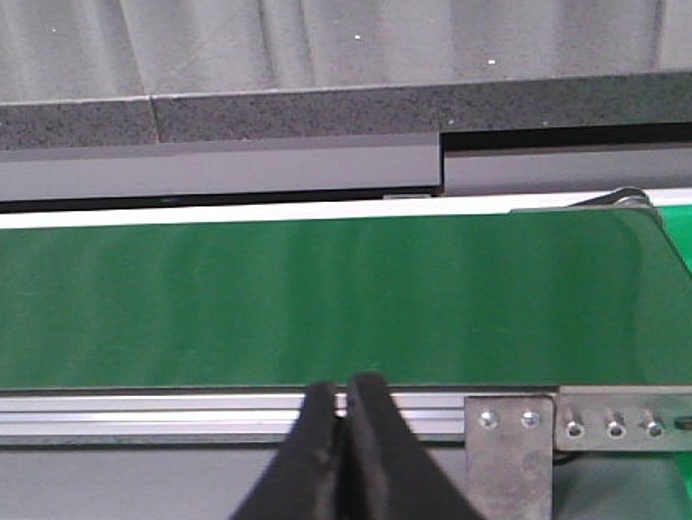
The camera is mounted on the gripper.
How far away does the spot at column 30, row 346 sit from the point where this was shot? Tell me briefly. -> Roughly 34.5cm.
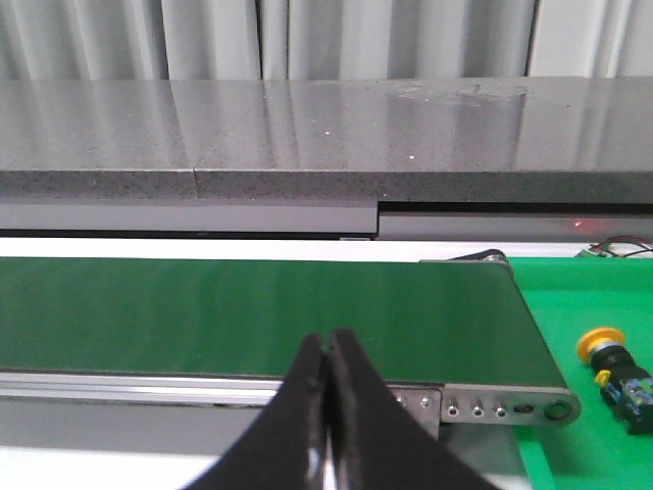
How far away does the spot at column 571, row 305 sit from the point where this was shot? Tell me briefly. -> Roughly 48.3cm.
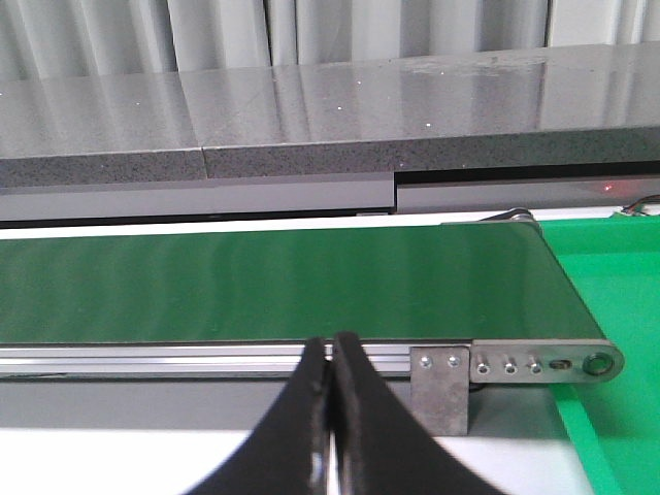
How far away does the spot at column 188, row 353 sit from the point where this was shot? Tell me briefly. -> Roughly 31.2cm.
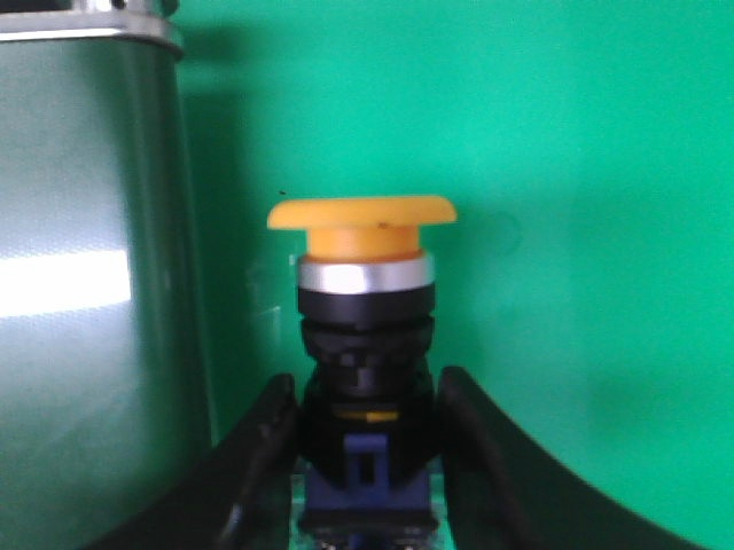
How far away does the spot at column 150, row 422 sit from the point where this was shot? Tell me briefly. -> Roughly 12.6cm.
